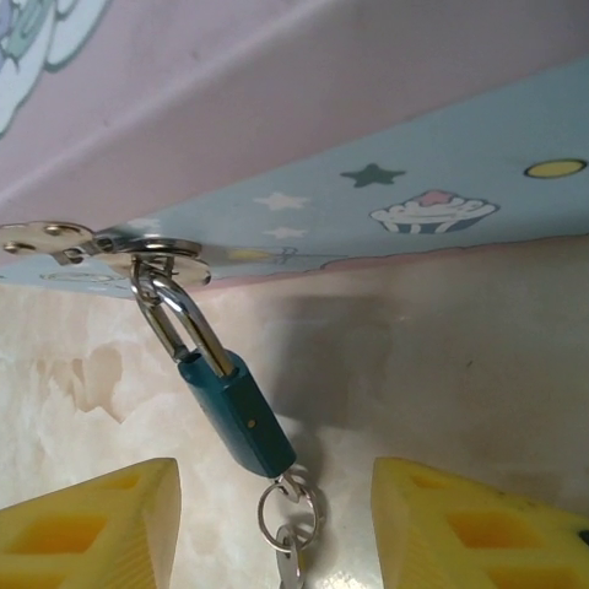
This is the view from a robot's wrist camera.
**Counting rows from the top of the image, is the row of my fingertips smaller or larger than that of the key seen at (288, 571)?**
Smaller

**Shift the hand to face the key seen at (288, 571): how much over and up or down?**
Right: 3 millimetres, down: 35 millimetres

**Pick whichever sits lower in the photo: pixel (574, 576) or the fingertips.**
Pixel (574, 576)

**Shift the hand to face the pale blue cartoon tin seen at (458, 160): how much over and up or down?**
Right: 20 millimetres, up: 63 millimetres

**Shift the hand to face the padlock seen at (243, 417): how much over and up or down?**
Left: 7 millimetres, up: 9 millimetres

